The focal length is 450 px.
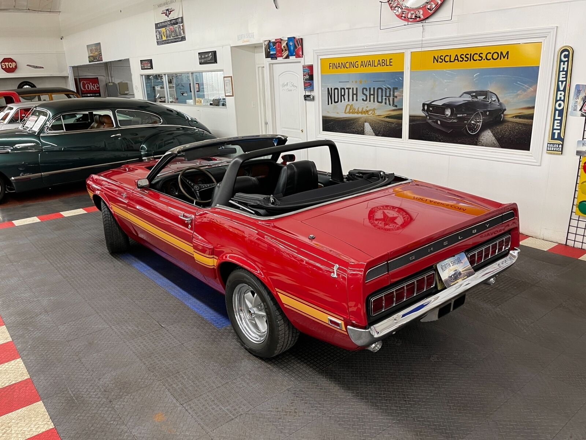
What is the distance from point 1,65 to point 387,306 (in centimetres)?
2009

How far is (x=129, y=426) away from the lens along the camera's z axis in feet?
8.35

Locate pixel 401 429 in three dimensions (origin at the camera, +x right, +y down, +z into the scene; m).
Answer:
(0.59, 1.14, 2.45)

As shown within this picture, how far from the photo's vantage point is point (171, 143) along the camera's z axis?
29.0 feet

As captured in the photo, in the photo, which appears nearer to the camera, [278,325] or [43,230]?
[278,325]

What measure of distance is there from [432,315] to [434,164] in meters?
3.83

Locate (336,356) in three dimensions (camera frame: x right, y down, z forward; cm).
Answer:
(30, 95, 314)

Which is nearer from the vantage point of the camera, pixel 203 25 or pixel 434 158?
pixel 434 158

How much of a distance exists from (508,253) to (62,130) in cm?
740

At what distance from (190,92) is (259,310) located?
30.8ft

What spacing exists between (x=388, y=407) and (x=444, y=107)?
4332 mm

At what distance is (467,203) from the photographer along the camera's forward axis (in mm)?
3193

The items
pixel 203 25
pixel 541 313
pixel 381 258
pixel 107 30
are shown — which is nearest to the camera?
pixel 381 258

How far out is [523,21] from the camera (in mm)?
4840

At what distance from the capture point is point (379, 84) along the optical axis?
6.60 meters

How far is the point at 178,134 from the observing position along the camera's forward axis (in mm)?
8859

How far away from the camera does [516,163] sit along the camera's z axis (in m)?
5.20

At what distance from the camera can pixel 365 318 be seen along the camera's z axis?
232 cm

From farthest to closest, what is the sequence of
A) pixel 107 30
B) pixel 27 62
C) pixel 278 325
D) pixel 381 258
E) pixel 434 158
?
1. pixel 27 62
2. pixel 107 30
3. pixel 434 158
4. pixel 278 325
5. pixel 381 258

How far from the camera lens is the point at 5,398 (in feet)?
9.32

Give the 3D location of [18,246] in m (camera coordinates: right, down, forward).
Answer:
(-3.39, 0.33, 5.54)

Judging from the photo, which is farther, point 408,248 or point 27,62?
point 27,62

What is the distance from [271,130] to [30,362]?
692cm
